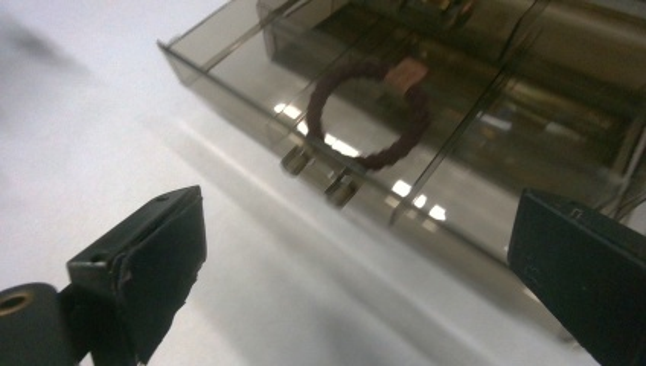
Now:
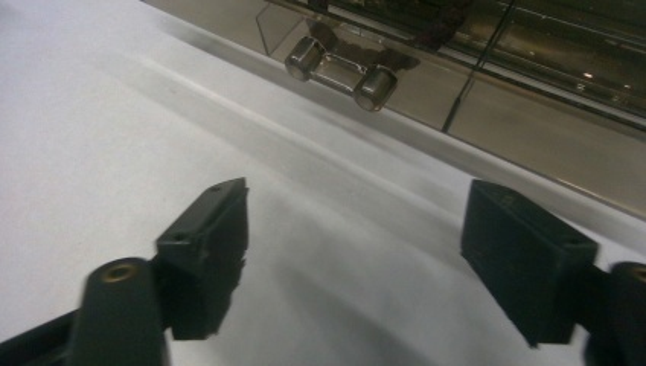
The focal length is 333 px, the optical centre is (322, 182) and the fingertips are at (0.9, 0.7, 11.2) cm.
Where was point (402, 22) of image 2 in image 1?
[388, 117]
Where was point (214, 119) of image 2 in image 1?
[228, 181]
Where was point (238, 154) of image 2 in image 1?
[242, 214]
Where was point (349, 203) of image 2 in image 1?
[321, 265]
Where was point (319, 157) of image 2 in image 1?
[303, 224]
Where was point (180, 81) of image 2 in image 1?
[206, 145]
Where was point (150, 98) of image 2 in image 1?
[181, 156]
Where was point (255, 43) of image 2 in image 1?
[263, 137]
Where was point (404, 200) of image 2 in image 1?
[368, 271]
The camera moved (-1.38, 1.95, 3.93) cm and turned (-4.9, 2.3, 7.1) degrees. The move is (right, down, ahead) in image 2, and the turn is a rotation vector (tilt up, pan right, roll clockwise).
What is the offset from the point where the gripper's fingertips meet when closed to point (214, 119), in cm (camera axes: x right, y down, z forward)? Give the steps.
In image 1: (228, 181)
Lens distortion: small
Corrected for the turn = (228, 181) rotated by (4.9, -2.3, -7.1) degrees = (212, 165)
Disparity in y = 165 - 119 = 46 px
Pixels from centre = 165 - 182 = -17 px
Depth = (focal length * move down - pixels from centre * move ahead) / disparity = (333 * 1.95 - (-17) * 3.93) / 46 = (649.35 - (-66.81)) / 46 = 716.16 / 46 = 15.6 cm
Right of the camera = (x - centre x) * depth / focal length = (214 - 322) * 15.6 / 333 = -5.1 cm
Down from the camera = (y - centre y) * depth / focal length = (119 - 182) * 15.6 / 333 = -3.0 cm
Offset = (right, down, depth) - fingertips = (-5.1, -3.0, 15.6) - (0.9, 0.7, 11.2) = (-6.0, -3.7, 4.4) cm
Would closing now pinch that exact spot? no
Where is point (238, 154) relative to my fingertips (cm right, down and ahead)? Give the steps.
In image 1: (242, 214)
Lens distortion: small
Corrected for the turn = (242, 214) rotated by (4.9, -2.3, -7.1) degrees = (231, 196)
Disparity in y = 196 - 154 = 42 px
Pixels from centre = 196 - 182 = 14 px
Depth = (focal length * move down - pixels from centre * move ahead) / disparity = (333 * 1.95 - 14 * 3.93) / 42 = (649.35 - 55.02) / 42 = 594.33 / 42 = 14.2 cm
Right of the camera = (x - centre x) * depth / focal length = (238 - 322) * 14.2 / 333 = -3.6 cm
Down from the camera = (y - centre y) * depth / focal length = (154 - 182) * 14.2 / 333 = -1.2 cm
Offset = (right, down, depth) - fingertips = (-3.6, -1.2, 14.2) - (0.9, 0.7, 11.2) = (-4.5, -1.9, 3.0) cm
Would closing now pinch that exact spot? no
